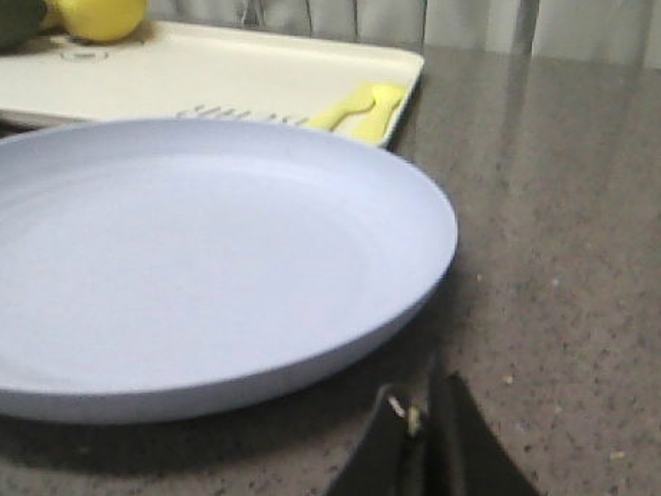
Find the left/right offset of the plate located at 159,267 relative to the tips of the gripper.
[a] 0.110 m right
[b] 0.110 m left
-> b
What's the forward offset of the plate located at 159,267 from the fingertips along the tool axis?
[a] 0.348 m
[b] 0.178 m
[c] 0.091 m
-> b
